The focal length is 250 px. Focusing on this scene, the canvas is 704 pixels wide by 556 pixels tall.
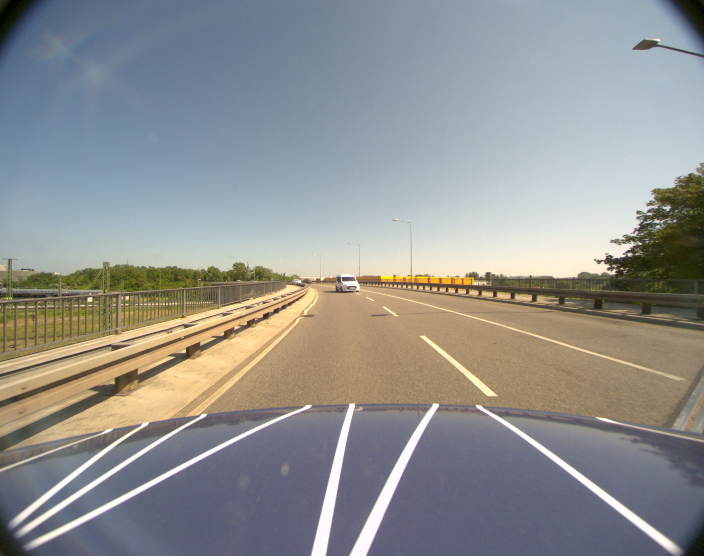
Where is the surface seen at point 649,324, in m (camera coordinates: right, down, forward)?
(8.13, 1.19, 6.78)

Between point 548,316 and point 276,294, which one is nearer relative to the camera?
point 548,316

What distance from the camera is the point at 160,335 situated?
6.52 metres

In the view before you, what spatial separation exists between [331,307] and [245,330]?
6.54m

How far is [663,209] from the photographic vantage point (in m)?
12.8

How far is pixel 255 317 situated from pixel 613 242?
2056cm

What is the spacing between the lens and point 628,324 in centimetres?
704

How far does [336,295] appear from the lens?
22.0 meters

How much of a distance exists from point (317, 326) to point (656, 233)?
1935cm

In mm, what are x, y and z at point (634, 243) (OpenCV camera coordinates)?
(16548, -2215, 14555)

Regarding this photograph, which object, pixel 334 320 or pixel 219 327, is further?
pixel 334 320

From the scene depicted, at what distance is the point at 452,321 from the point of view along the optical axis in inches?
327

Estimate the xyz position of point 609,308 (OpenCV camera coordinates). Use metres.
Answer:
(10.03, 1.08, 9.70)

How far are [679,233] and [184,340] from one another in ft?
63.9

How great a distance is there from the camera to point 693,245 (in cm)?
962

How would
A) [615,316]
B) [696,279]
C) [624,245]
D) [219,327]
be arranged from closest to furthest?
[219,327] → [615,316] → [696,279] → [624,245]

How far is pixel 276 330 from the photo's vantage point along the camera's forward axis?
24.6ft

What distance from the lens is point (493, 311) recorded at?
34.1 feet

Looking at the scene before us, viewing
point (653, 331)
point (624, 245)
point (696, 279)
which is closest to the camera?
point (653, 331)

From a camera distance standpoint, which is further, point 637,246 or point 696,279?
point 637,246

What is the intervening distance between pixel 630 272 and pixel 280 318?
19.2 m

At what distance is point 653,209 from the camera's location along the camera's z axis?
521 inches

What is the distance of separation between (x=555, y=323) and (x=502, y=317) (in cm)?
151
